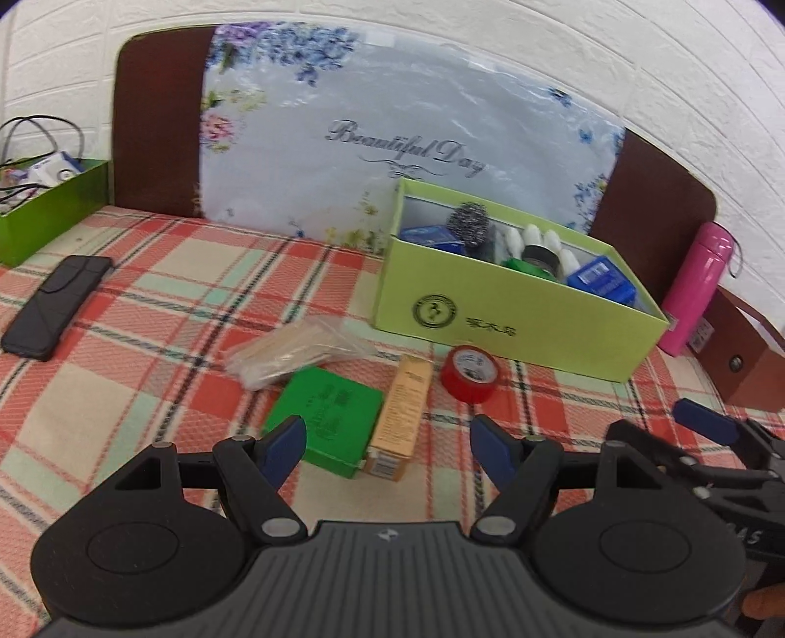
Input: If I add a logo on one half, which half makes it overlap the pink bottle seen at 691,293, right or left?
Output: right
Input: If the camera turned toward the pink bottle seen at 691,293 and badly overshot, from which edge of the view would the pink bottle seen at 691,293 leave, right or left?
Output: left
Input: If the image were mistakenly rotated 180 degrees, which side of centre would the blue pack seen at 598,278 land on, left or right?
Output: left
